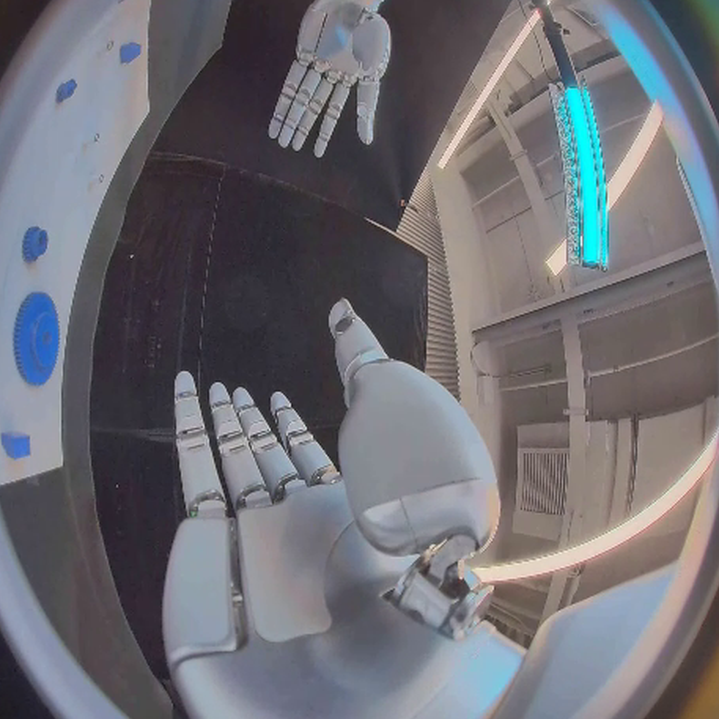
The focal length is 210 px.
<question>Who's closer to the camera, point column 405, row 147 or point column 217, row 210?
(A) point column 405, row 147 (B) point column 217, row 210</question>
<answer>(B)</answer>
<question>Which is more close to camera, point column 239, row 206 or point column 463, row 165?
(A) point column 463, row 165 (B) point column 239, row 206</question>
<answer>(B)</answer>
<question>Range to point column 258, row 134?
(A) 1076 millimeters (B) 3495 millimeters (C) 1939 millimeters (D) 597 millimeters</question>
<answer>(D)</answer>
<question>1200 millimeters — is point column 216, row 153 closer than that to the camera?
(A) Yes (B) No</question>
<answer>(A)</answer>
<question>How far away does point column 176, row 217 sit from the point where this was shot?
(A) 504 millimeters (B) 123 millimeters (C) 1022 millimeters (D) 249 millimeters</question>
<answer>(A)</answer>
